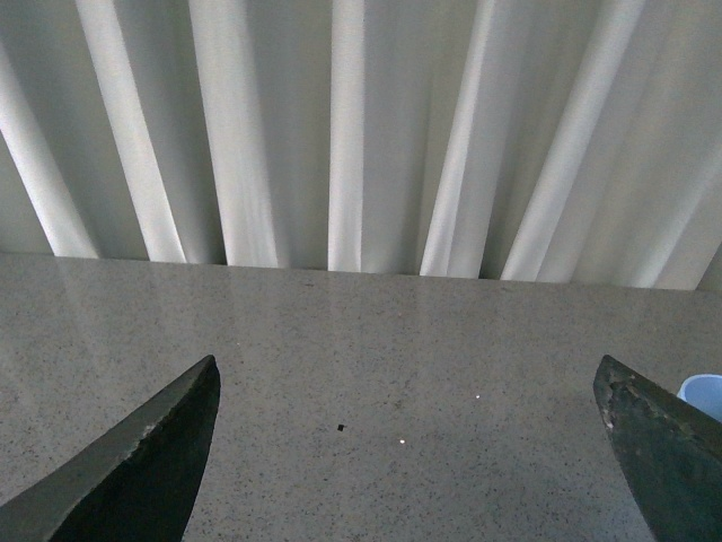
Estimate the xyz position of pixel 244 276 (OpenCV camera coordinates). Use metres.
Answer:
(-0.167, -0.002, 0.650)

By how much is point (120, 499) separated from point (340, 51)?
1.636ft

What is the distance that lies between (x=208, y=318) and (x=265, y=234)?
14.3cm

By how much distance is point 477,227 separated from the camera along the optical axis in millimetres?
603

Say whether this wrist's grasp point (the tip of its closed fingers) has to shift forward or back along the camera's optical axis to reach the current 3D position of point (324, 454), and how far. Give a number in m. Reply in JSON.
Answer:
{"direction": "forward", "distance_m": 0.294}

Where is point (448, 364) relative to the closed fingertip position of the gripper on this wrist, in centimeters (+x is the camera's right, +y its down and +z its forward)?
(8.8, 7.4, 39.5)

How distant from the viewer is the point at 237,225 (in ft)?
2.053

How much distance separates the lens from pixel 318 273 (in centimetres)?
65.6

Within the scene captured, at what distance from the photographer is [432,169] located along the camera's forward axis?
0.594m

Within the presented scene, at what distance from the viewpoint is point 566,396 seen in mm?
457

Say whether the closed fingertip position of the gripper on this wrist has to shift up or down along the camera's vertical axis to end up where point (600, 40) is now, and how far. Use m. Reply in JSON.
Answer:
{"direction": "up", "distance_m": 0.262}

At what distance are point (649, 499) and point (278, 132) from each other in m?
0.547

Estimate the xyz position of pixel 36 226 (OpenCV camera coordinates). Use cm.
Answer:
(-48.7, -7.7, 67.0)

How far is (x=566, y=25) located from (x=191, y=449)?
1.846 feet

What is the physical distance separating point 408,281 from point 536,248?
17.8 centimetres

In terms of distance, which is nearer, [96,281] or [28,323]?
[28,323]

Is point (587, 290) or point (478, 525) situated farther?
point (587, 290)

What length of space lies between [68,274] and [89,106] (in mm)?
241

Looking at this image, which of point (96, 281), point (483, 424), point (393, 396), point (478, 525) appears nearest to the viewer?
point (478, 525)

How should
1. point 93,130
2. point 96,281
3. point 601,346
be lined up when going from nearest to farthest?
point 601,346 → point 93,130 → point 96,281

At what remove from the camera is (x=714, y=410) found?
35.8 cm

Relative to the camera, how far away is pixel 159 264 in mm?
672

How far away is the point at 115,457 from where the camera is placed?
6.8cm

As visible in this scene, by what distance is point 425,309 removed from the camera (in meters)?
0.585

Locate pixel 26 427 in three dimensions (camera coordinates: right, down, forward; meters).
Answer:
(-0.310, 0.139, 0.414)

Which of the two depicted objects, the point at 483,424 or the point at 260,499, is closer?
the point at 260,499

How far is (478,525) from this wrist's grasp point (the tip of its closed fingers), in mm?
307
